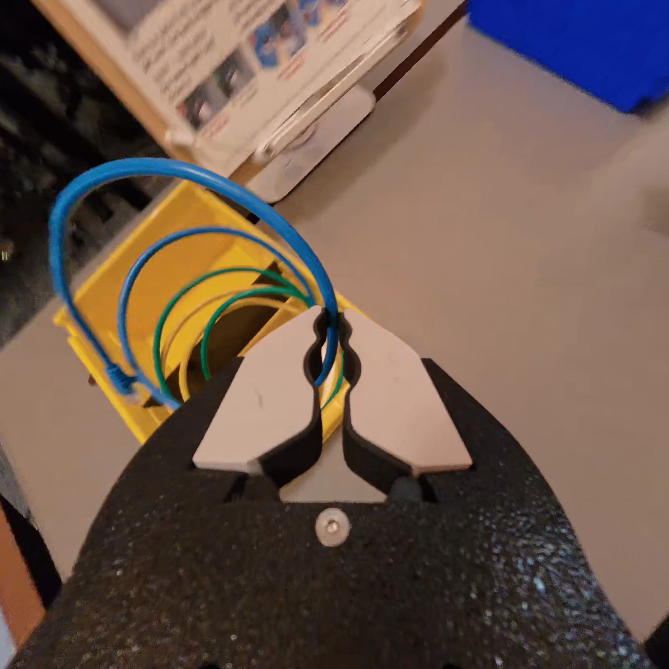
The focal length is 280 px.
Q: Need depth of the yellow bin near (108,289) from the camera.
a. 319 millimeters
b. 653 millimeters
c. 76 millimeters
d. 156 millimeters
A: a
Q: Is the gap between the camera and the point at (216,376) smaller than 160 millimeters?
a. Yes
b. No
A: a
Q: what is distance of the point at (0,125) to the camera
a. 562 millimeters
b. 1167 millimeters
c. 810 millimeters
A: b
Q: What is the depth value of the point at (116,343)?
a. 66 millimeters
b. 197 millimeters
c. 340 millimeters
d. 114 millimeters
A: c
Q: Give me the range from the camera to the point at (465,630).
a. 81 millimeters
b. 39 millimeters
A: b
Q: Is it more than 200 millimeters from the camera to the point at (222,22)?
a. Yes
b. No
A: a
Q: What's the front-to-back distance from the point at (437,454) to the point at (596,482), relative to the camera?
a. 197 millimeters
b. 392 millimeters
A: a
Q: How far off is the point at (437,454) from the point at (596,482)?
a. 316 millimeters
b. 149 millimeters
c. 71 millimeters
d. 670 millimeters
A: a
